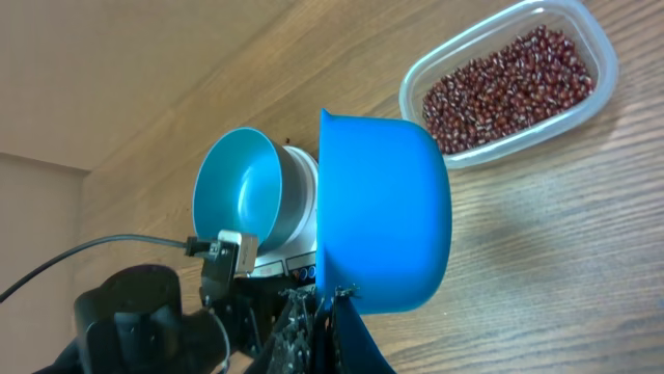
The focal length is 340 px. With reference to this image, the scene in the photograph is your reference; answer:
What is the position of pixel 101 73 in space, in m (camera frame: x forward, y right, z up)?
(0.638, -0.436, 0.214)

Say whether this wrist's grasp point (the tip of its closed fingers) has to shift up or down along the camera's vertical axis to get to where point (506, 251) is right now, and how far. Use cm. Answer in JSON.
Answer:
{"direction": "down", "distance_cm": 2.8}

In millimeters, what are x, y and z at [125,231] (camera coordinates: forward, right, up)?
(780, -476, -106)

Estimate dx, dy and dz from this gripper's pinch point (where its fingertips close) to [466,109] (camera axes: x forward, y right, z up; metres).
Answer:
(0.219, 0.129, 0.106)

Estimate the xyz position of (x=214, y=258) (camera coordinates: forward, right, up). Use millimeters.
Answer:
(340, -116, -73)

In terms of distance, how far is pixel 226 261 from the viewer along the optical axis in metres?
0.333

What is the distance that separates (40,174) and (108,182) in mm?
222

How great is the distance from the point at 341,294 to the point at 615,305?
29.1 centimetres

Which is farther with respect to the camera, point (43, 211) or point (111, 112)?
point (43, 211)

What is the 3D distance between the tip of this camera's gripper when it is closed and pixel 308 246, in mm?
334

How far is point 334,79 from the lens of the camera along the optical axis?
0.480 metres

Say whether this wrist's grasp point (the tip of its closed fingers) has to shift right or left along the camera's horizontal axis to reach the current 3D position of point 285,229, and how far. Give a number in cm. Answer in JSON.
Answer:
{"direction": "left", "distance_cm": 4.9}

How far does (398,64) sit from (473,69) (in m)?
0.119

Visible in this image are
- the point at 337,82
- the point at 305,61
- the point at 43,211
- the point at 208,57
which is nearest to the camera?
the point at 337,82

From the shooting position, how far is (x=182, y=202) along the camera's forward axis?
2.158 ft

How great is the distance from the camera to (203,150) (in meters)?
0.645

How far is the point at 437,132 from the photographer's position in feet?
1.083

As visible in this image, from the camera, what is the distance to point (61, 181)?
964 millimetres

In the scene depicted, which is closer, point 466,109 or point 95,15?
point 466,109

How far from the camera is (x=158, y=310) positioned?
24.7 centimetres

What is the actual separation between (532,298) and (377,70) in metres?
0.312

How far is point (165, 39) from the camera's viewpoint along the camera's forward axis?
591 mm

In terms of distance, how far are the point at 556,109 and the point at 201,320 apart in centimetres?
35.8

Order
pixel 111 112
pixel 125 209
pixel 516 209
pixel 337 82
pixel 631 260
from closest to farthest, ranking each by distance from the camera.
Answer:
pixel 631 260
pixel 516 209
pixel 337 82
pixel 111 112
pixel 125 209

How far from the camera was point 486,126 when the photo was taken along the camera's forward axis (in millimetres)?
299

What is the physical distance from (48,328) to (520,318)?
1.057 metres

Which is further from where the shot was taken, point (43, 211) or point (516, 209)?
point (43, 211)
